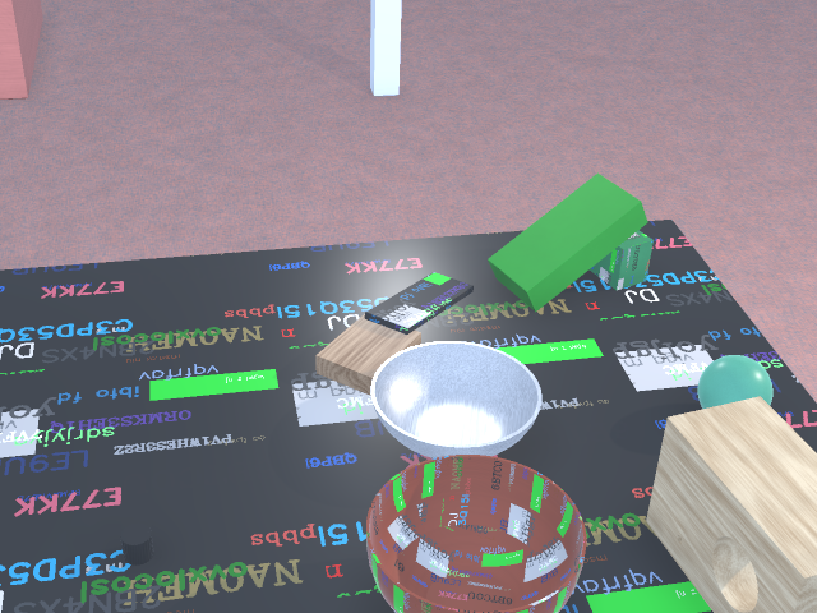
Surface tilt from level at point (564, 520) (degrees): 82
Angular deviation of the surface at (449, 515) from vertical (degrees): 35
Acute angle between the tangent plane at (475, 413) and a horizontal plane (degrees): 1
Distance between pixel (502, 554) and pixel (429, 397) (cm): 17.6
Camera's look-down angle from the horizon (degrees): 34
